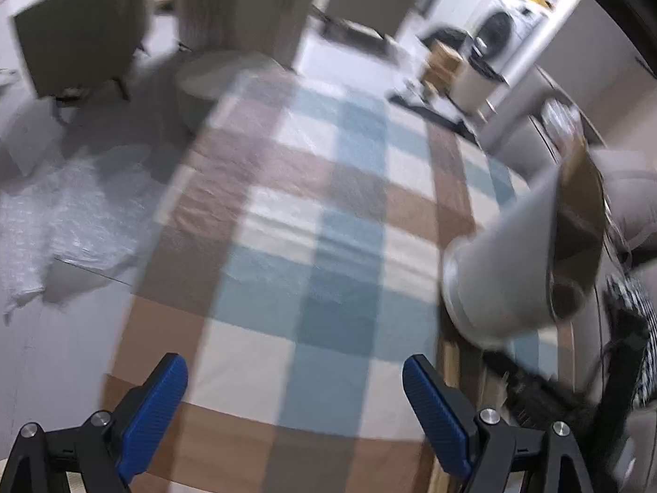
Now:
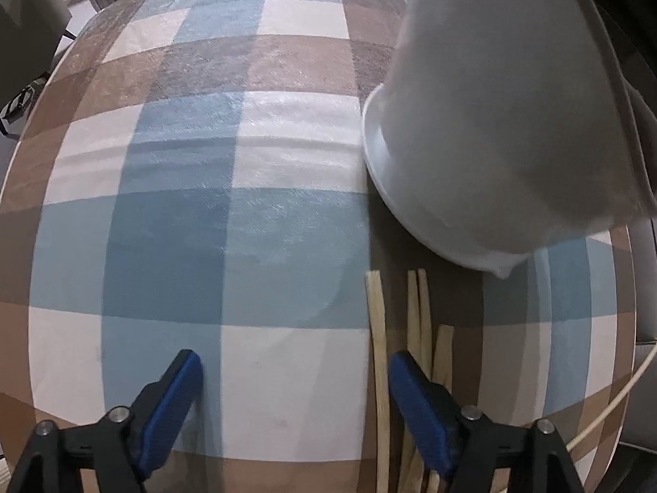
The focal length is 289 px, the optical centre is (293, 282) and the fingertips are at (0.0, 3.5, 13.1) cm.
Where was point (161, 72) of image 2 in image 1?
[332, 184]
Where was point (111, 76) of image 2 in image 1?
[290, 163]
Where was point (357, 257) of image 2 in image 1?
[432, 337]
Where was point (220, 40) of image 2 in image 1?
[366, 170]
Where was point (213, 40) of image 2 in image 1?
[361, 168]
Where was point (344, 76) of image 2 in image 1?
[432, 230]
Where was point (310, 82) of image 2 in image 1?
[416, 229]
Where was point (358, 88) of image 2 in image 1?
[439, 241]
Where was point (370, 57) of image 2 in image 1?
[446, 219]
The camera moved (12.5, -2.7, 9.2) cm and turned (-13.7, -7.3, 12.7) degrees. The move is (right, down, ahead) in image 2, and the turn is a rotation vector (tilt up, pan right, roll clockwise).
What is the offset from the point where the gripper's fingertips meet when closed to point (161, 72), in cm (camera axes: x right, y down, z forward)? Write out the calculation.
In image 1: (332, 184)
Lens distortion: too large to triangulate
Depth by eye ≈ 13.6 cm
Right of the camera ≈ -8.6 cm
Down from the camera ≈ -13.6 cm
From the fingertips = (right, down, depth) − fingertips = (-8.6, -13.6, 13.6) − (0.0, 3.5, 13.1) = (-8.6, -17.1, 0.5) cm
Is that point where the fingertips would close? no
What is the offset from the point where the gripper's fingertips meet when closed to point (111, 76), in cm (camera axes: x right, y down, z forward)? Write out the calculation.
In image 1: (290, 163)
Lens distortion: too large to triangulate
Depth by eye ≈ 13.6 cm
Right of the camera ≈ -13.1 cm
Down from the camera ≈ -14.8 cm
From the fingertips = (right, down, depth) − fingertips = (-13.1, -14.8, 13.6) − (0.0, 3.5, 13.1) = (-13.1, -18.3, 0.5) cm
Is that point where the fingertips would close? no
